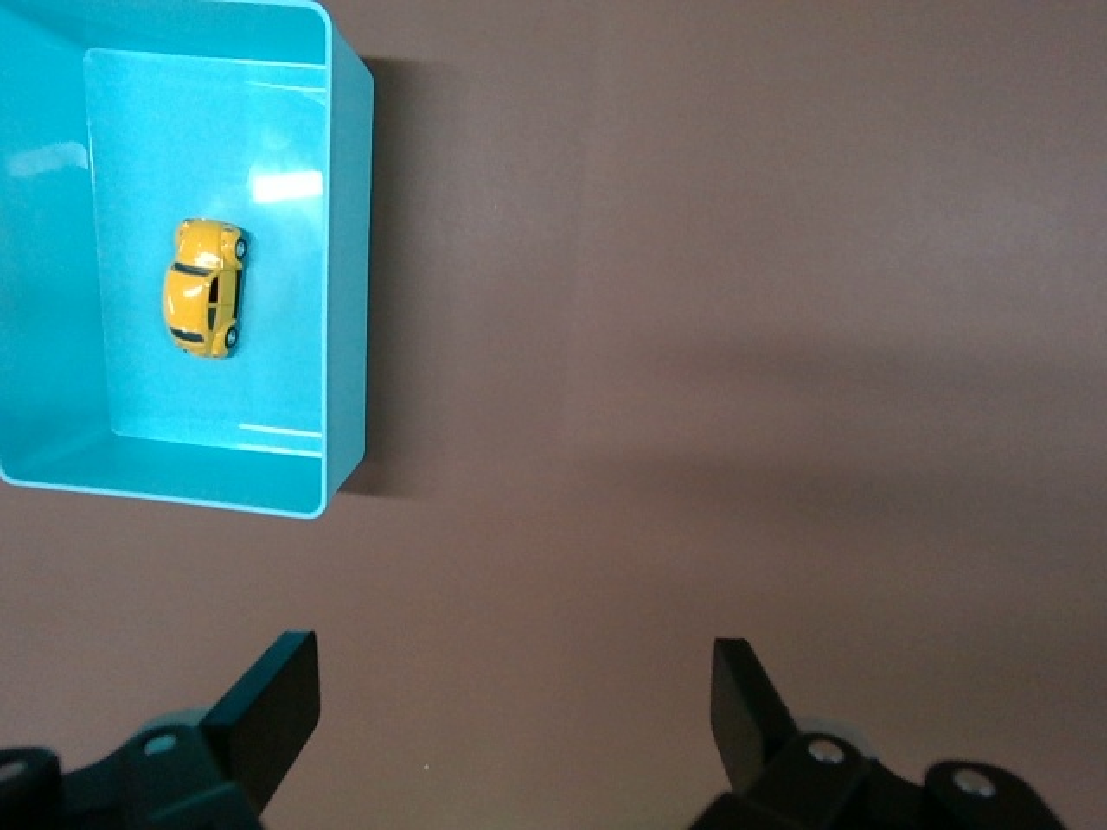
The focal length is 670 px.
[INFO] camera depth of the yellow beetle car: 0.490 metres
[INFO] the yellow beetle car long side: 0.101 metres
